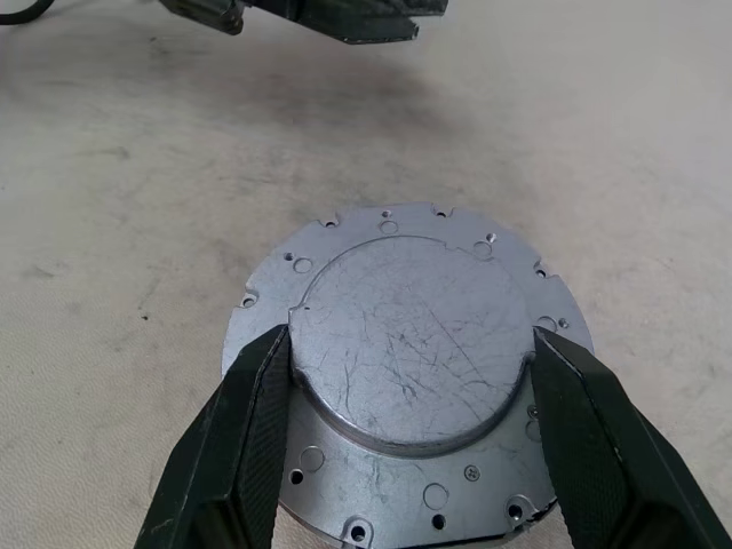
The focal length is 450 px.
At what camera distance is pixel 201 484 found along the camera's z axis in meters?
0.06

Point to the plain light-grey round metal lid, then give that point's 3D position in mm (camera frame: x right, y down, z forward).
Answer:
(411, 389), at (11, 24, 94)

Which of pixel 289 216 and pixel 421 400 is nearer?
pixel 421 400

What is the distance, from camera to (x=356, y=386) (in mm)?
94

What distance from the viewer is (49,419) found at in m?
0.13

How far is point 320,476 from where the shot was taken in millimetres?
89

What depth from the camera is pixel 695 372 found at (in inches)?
6.14

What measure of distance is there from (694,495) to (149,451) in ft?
0.42

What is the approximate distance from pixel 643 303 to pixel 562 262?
0.03 m

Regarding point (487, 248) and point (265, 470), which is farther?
point (487, 248)

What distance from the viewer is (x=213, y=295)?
16.2cm

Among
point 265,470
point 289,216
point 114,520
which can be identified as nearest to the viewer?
point 265,470

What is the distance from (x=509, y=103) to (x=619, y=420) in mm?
213

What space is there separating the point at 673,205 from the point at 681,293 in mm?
54

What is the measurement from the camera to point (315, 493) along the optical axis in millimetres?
87

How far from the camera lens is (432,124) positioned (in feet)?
0.75

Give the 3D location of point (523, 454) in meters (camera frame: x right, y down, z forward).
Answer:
(0.033, 0.036, 0.090)

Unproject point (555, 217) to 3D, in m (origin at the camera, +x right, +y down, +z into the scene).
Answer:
(0.086, -0.025, 0.197)
